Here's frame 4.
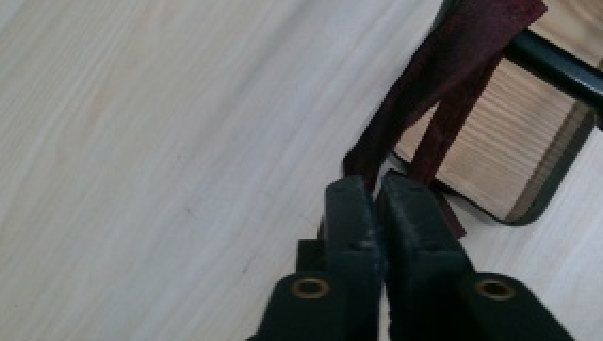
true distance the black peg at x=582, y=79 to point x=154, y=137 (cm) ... 26.3
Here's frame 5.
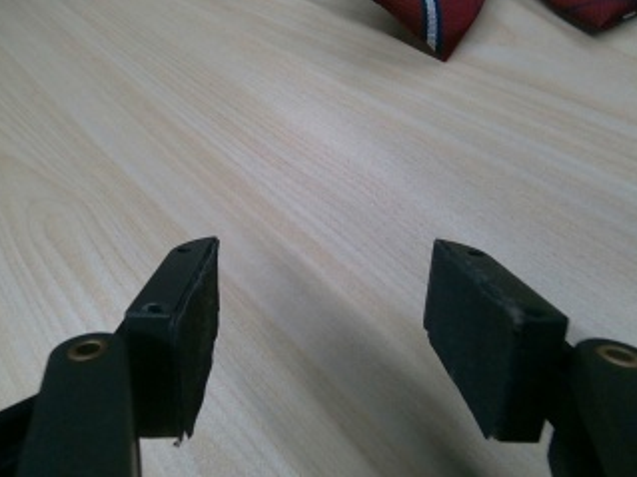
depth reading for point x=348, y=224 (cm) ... 14.4
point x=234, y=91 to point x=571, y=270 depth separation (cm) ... 5.2
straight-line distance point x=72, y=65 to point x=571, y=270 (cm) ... 23.0
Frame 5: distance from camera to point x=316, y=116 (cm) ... 16.5
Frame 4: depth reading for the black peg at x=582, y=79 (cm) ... 9.8
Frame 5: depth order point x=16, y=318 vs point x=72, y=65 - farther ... point x=72, y=65
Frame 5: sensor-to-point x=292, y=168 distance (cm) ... 15.7
